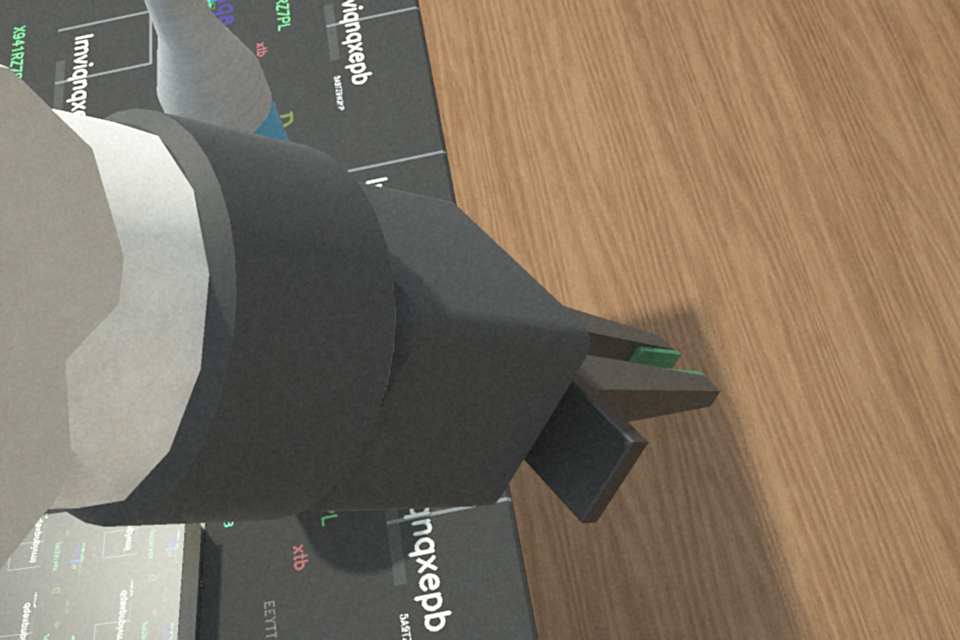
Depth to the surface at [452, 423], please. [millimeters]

The depth is 254 mm.

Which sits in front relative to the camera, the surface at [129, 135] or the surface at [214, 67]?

It's the surface at [129, 135].

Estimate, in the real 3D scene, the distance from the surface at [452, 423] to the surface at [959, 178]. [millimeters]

The distance is about 1478 mm.

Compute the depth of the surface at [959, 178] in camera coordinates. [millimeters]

It's about 1591 mm away.

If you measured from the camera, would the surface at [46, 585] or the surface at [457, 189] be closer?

I'd say the surface at [46, 585].

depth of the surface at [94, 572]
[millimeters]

The surface at [94, 572] sits about 674 mm away.

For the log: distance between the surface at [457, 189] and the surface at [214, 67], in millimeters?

Roughly 1006 mm in a straight line.

